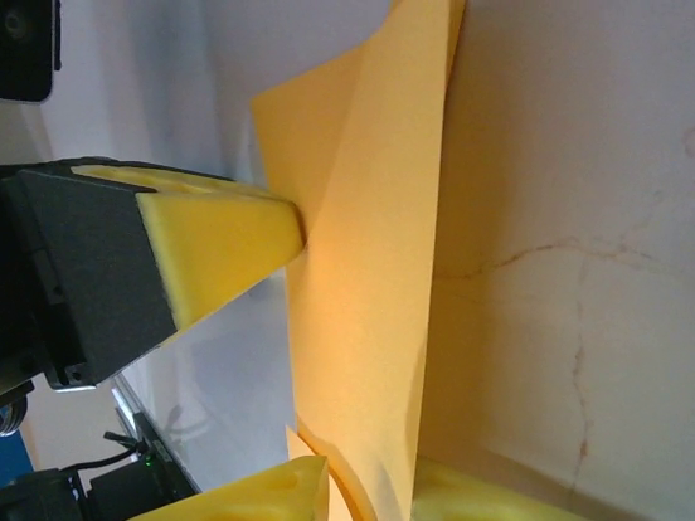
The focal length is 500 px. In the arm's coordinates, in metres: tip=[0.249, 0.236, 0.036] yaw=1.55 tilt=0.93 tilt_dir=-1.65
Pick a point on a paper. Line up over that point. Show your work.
Paper: at (350, 131)
Spot straight below the gripper: (457, 427)
Offset right in the image ≈ -0.034 m
Offset up in the image ≈ 0.059 m
Image right, in the arm's axes = (cos(yaw), sin(yaw)) = (cos(1.55), sin(1.55)) = (0.021, 1.000)
Image up, in the arm's axes = (-sin(yaw), cos(yaw)) = (-1.000, 0.021)
Move = offset right × image right + offset up × image up = -0.034 × (0.021, 1.000) + 0.059 × (-1.000, 0.021) = (-0.060, -0.033) m
Target = tip + move = (0.249, 0.236) + (-0.060, -0.033) = (0.189, 0.203) m
Distance to move = √((-0.060)² + (-0.033)²) = 0.068 m
Lined up before moving (within 0.02 m)? 0.068 ≥ 0.02, so no
